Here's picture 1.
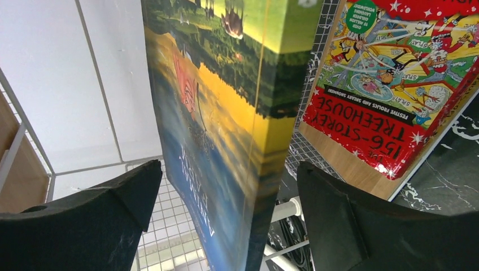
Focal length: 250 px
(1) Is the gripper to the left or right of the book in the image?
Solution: left
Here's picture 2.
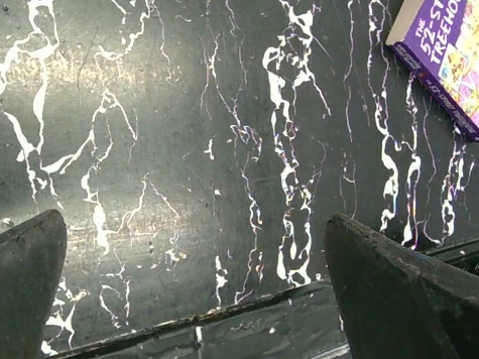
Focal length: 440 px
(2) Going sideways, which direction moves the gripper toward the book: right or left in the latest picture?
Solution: right
